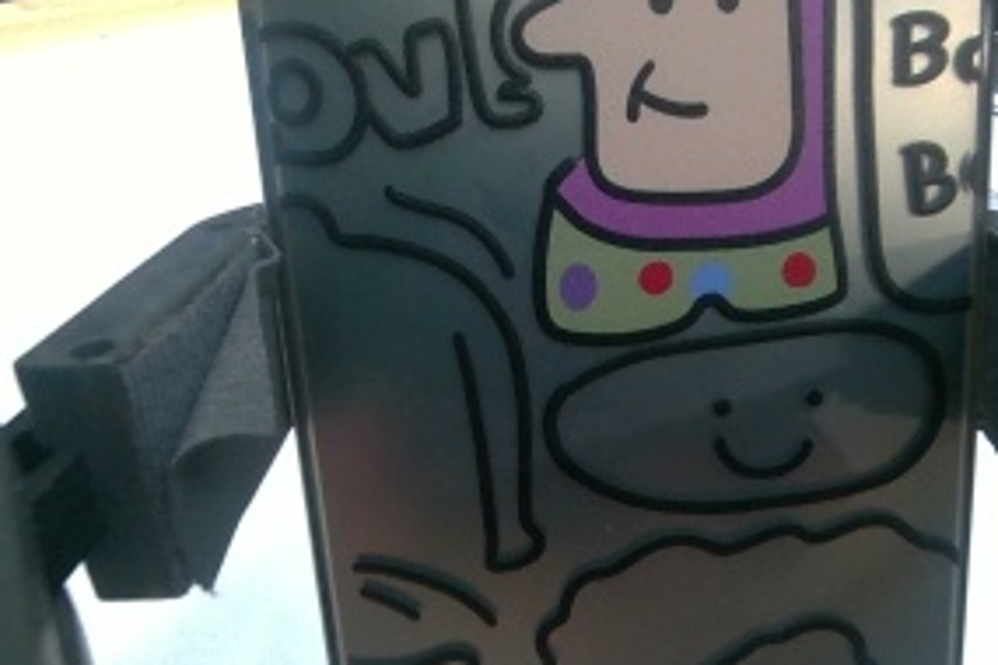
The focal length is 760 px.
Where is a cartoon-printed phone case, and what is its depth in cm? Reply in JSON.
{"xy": [621, 96], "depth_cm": 7.2}
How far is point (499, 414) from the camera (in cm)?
7.6
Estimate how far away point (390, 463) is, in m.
0.077
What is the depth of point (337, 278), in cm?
7.4
